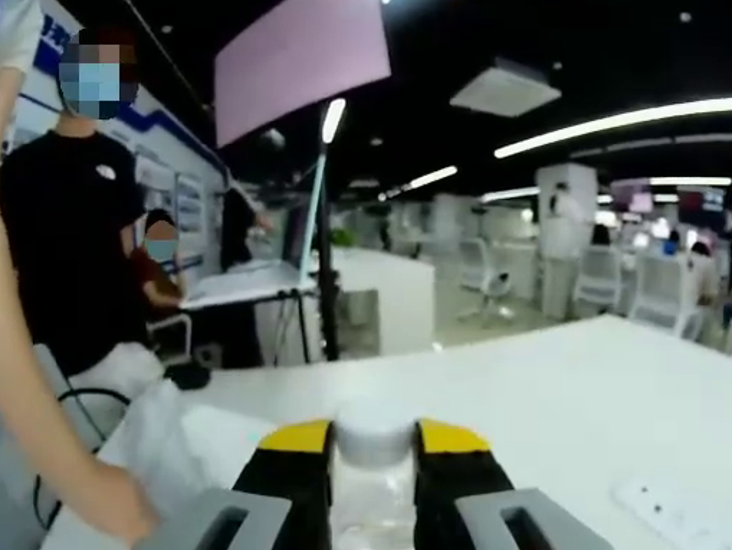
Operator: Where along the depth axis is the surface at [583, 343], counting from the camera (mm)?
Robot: Maybe 557 mm.
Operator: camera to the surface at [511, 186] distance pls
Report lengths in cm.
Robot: Roughly 487.8 cm from the viewpoint.
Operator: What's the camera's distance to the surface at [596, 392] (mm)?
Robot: The surface at [596, 392] sits about 359 mm away.
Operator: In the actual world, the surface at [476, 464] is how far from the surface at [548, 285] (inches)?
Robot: About 141.2 in apart.
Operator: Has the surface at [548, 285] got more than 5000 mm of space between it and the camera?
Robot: No
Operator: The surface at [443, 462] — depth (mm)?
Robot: 75 mm, roughly.
